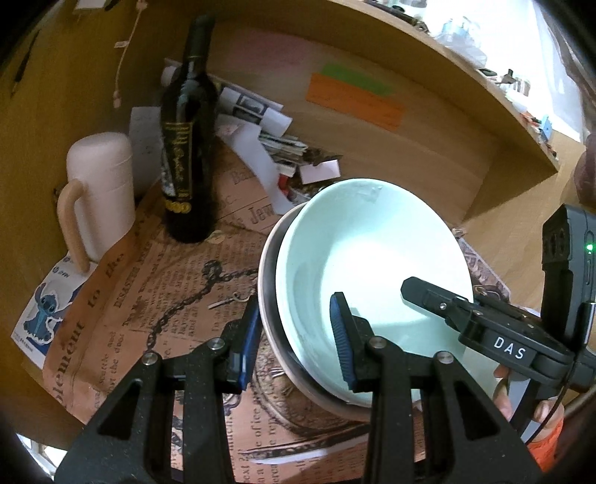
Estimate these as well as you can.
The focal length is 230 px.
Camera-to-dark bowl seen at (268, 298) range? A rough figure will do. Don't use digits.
four inches
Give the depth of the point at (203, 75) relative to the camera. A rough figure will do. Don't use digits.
seven inches
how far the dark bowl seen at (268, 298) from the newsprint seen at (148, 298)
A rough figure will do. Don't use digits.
seven inches
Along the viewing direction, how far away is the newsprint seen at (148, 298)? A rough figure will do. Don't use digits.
eight inches
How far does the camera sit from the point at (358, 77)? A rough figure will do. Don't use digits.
fourteen inches
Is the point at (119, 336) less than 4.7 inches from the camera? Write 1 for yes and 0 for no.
0
